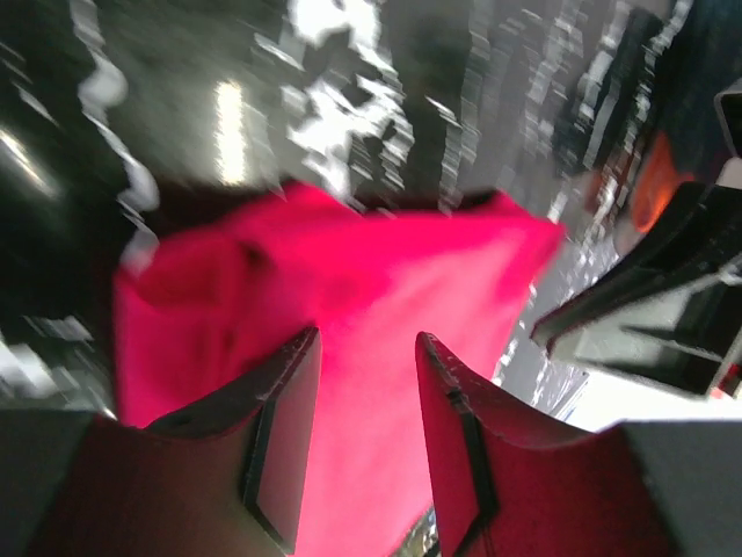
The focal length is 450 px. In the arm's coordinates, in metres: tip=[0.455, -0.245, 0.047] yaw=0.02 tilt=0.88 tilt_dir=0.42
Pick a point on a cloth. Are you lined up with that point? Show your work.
Cloth: at (230, 287)
Where the gripper would land if it went straight down: (341, 326)
Offset right in the image ≈ -0.033 m
Offset up in the image ≈ 0.029 m
Image right, in the arm's axes = (cos(yaw), sin(yaw)) = (cos(0.02), sin(0.02)) = (1.000, 0.020)
Image up, in the arm's axes = (-sin(yaw), cos(yaw)) = (-0.020, 1.000)
Move = offset right · image right + offset up · image up = -0.033 · (1.000, 0.020) + 0.029 · (-0.020, 1.000) = (-0.034, 0.028) m
Goal = tip + move = (0.455, -0.245) + (-0.034, 0.028) = (0.421, -0.217) m
Length of the move = √((-0.034)² + 0.028²) = 0.044 m
Lined up (within 0.02 m)? 0.044 ≥ 0.02, so no
